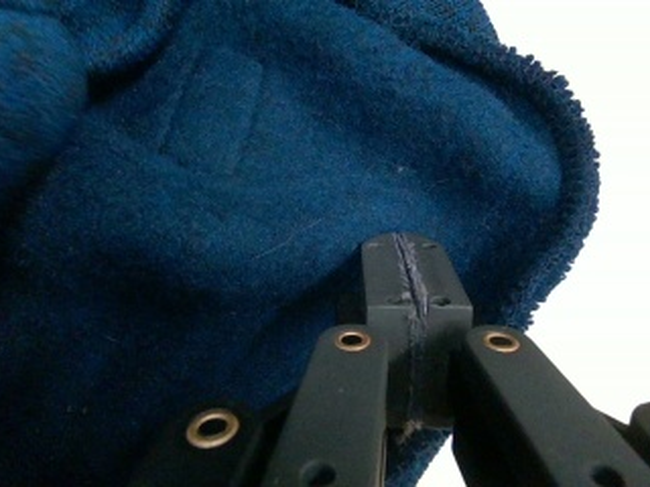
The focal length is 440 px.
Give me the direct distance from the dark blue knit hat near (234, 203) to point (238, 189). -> approx 0.4 cm
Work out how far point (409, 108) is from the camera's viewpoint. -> 9.9 cm, roughly.
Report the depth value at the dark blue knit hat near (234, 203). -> That's 9.7 cm.
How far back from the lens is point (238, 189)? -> Somewhere near 9.8 cm.
